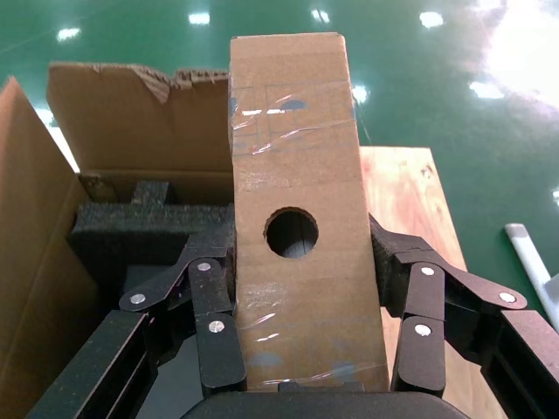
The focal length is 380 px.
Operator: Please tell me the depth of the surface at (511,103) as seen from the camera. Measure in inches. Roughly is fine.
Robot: That's 66 in.
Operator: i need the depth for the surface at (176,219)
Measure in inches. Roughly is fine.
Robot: Somewhere near 17 in.
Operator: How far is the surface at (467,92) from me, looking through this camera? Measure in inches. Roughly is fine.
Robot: Looks like 66 in.
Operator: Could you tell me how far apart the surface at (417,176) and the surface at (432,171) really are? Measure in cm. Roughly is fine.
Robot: ~7 cm
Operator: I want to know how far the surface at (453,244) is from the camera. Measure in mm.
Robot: 1152 mm, roughly.
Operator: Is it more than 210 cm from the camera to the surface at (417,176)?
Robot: No
